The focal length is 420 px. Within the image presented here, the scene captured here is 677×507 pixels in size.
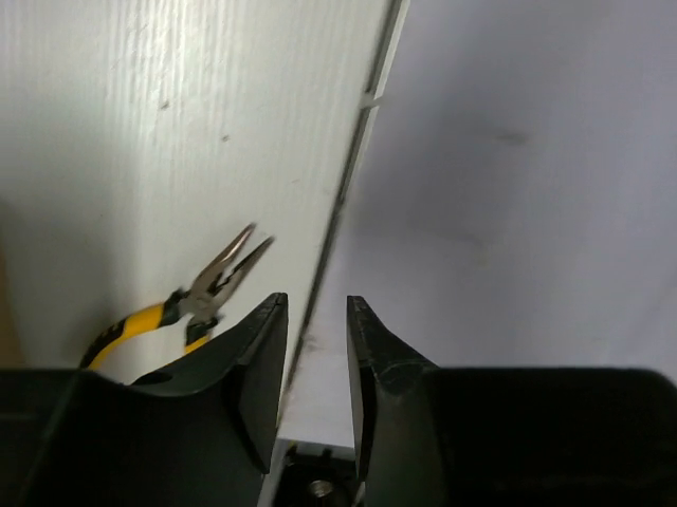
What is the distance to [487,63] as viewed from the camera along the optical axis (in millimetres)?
217

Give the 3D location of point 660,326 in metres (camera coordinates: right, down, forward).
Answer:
(0.239, 0.050, 0.297)

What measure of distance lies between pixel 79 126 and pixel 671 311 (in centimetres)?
39.9

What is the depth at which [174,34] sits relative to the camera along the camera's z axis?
8.12 inches

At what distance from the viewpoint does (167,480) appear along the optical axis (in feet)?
0.172

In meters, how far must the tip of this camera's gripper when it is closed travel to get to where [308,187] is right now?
0.110

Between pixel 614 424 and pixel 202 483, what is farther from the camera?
pixel 202 483

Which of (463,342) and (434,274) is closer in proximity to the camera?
(434,274)

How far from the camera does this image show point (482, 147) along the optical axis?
23.6 cm

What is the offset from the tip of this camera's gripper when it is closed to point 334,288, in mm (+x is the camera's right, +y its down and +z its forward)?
(8, 4, 123)

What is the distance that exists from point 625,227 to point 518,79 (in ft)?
0.402

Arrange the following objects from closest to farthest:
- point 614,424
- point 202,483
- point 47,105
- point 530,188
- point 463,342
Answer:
1. point 614,424
2. point 202,483
3. point 47,105
4. point 530,188
5. point 463,342

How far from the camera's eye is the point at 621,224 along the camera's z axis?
261 millimetres

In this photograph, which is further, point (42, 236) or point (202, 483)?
point (42, 236)

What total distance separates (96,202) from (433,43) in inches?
8.16

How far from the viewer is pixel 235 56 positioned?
0.694ft

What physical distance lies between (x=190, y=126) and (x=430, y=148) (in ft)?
0.437

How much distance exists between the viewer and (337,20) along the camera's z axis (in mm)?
207

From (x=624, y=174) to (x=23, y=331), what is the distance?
39.7cm

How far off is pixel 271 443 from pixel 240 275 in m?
0.157

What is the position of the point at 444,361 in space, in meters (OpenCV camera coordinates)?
(0.083, 0.076, 0.302)

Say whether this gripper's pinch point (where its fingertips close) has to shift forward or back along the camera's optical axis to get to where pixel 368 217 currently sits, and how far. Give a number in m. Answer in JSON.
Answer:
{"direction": "forward", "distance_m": 0.102}

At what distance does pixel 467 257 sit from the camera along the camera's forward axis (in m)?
0.266

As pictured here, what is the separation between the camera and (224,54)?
0.211 meters

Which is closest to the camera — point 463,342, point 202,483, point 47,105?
point 202,483

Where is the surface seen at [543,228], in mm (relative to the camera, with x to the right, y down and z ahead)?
(134, -18, 259)

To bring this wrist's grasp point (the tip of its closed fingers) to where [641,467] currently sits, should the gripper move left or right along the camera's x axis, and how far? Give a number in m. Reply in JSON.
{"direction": "right", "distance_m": 0.028}
